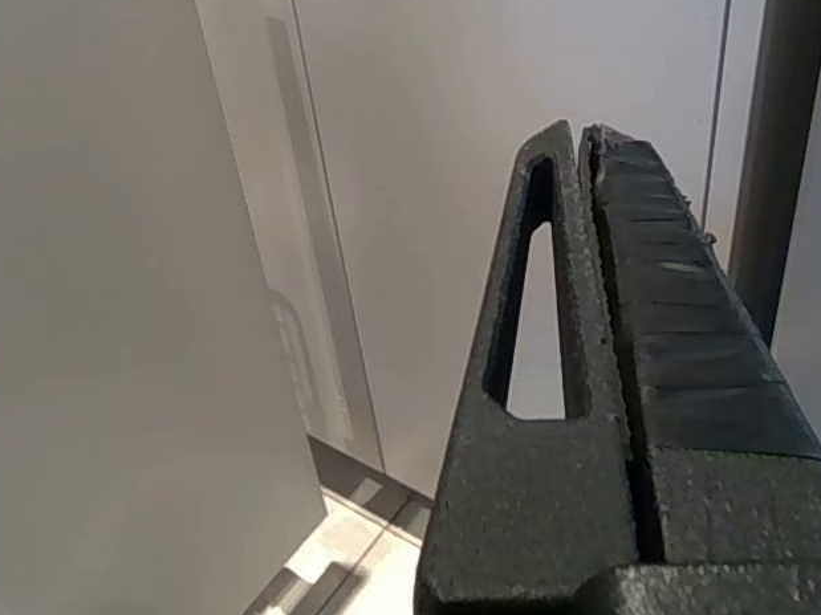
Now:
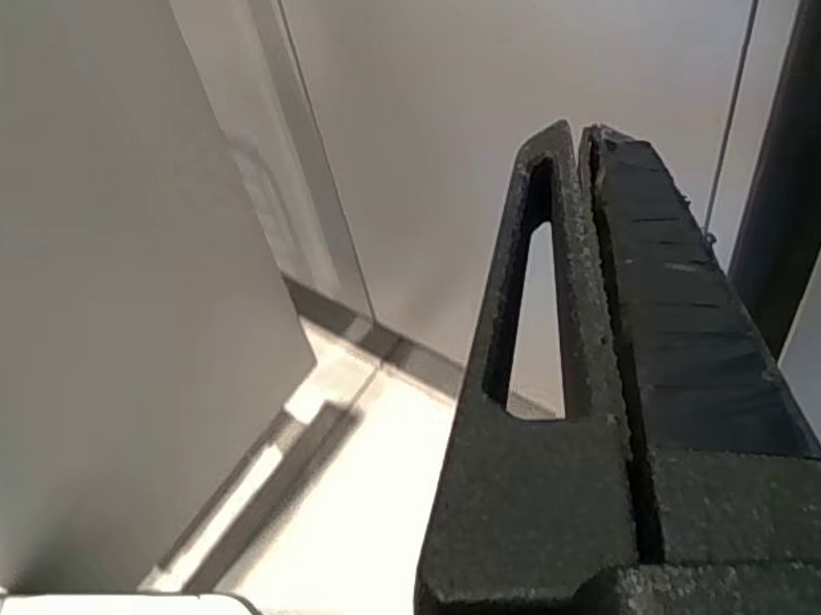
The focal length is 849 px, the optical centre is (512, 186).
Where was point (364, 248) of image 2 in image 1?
[379, 391]
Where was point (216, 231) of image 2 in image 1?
[247, 365]
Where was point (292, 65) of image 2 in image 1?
[328, 212]
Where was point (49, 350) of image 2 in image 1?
[90, 460]
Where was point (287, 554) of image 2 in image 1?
out of view
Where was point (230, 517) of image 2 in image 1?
out of view
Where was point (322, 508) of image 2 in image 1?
out of view
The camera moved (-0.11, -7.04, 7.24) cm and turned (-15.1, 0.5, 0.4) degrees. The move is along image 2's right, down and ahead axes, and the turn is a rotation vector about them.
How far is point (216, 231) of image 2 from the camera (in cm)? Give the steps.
In image 1: (247, 365)
Lens distortion: small
Without the rotation = (247, 365) rotated by (15.1, -0.5, -0.4) degrees = (245, 141)
Parallax in y = 141 − 231 = -90 px
Pixels from centre = 141 − 186 = -45 px
Depth = (focal length × move down − pixels from centre × move ahead) / parallax = (849 × (-7.04) − (-45) × 7.24) / (-90) = (-5976.96 − (-325.8)) / (-90) = -5651.16 / (-90) = 62.8 cm
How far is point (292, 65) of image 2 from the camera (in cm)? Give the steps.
In image 1: (328, 212)
Lens distortion: small
Without the rotation = (328, 212) rotated by (15.1, -0.5, -0.4) degrees = (314, -14)
Parallax in y = -14 − 65 = -79 px
Pixels from centre = -14 − 186 = -200 px
Depth = (focal length × move down − pixels from centre × move ahead) / parallax = (849 × (-7.04) − (-200) × 7.24) / (-79) = (-5976.96 − (-1448)) / (-79) = -4528.96 / (-79) = 57.3 cm
